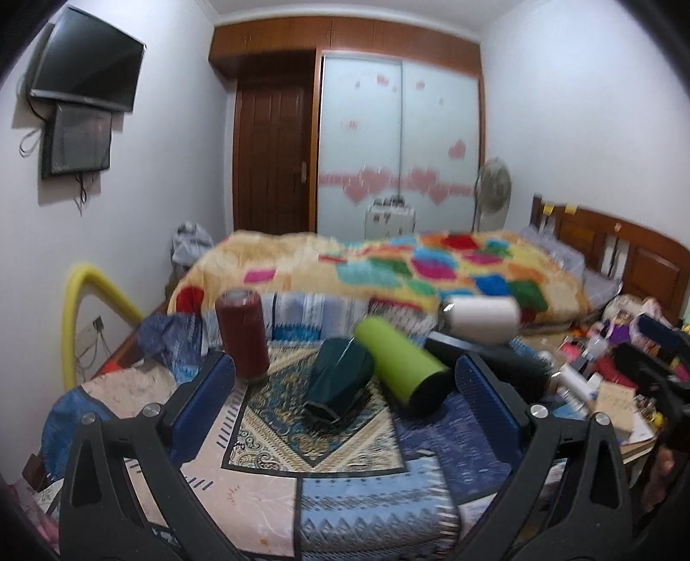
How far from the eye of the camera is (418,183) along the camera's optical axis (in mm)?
2111

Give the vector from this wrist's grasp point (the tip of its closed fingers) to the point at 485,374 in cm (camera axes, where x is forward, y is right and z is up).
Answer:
(-4.2, 5.5, -0.3)

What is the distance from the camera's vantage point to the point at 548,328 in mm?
751

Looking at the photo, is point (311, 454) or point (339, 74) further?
point (339, 74)

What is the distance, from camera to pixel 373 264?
80.6cm

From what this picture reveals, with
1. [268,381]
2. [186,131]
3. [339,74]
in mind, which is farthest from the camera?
[339,74]

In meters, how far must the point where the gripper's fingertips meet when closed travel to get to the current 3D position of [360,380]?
0.173

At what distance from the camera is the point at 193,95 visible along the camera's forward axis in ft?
4.930

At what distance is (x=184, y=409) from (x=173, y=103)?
2.109 metres

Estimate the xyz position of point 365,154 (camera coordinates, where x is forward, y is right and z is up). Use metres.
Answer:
(2.023, 0.162, 1.018)

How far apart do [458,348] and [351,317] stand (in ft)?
1.081

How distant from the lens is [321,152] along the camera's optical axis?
6.576 feet

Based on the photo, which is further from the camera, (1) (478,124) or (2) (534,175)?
(1) (478,124)

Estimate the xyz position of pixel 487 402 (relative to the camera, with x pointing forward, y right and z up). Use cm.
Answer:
(8.1, 5.2, -4.6)

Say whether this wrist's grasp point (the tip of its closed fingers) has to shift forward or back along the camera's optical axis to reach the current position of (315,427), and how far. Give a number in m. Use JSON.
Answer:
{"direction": "forward", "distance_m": 0.133}

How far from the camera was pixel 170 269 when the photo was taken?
1.570 meters

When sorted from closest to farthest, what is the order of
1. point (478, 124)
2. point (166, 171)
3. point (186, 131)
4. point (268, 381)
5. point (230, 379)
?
1. point (230, 379)
2. point (268, 381)
3. point (166, 171)
4. point (186, 131)
5. point (478, 124)

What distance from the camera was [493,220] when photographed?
200.3 centimetres

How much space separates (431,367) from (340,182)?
2.037m

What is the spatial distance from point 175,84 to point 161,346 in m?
1.889

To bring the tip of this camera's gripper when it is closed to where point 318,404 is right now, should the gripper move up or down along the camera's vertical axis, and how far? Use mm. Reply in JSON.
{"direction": "down", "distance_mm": 95}

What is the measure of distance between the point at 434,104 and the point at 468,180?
0.752m

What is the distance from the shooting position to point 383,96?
1.842 meters

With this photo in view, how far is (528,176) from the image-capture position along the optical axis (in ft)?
4.855

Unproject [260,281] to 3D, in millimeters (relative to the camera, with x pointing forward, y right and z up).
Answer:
(670, -223, -9)

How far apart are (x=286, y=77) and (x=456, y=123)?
1.809 m

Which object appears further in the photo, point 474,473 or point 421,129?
point 421,129
